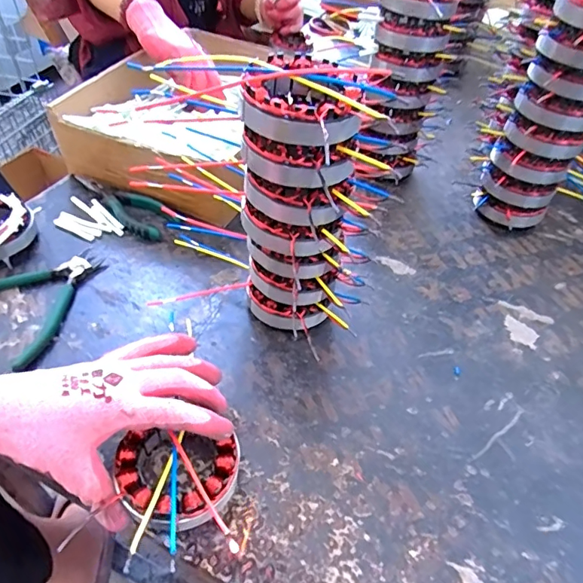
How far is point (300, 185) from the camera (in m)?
0.360
